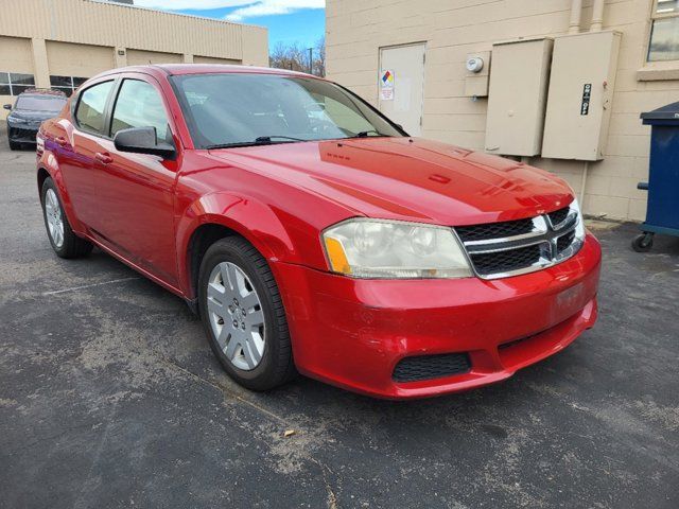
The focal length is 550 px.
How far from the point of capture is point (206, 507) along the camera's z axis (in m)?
1.91

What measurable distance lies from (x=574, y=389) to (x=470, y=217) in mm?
1172

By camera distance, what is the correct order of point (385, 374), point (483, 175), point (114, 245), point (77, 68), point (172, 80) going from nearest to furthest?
point (385, 374) < point (483, 175) < point (172, 80) < point (114, 245) < point (77, 68)

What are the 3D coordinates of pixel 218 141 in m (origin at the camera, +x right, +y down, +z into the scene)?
(-0.65, -0.60, 2.92)

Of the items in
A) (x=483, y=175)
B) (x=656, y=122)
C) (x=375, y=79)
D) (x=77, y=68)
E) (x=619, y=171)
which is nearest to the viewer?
(x=483, y=175)

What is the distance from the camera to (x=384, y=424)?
2.40m

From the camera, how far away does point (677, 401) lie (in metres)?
2.60

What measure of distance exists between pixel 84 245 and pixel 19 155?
12256mm

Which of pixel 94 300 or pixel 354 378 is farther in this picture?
pixel 94 300

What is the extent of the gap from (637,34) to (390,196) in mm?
5550

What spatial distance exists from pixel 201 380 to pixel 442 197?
4.96 ft

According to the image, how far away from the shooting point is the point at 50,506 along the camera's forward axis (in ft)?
6.26

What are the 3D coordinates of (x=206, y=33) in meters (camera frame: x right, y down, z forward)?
(-7.59, -12.61, 31.14)

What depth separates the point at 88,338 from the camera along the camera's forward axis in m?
3.25

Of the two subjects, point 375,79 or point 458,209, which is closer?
point 458,209

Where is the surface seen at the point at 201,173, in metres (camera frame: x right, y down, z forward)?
(-0.69, -0.41, 2.74)

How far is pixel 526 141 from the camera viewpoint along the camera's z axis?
6.95 meters

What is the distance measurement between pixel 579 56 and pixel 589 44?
0.16 m

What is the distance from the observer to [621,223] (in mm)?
6543

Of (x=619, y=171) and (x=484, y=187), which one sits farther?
(x=619, y=171)

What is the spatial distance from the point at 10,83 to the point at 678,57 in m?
28.5

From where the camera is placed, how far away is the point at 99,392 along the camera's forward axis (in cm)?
264

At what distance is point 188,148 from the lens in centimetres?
287
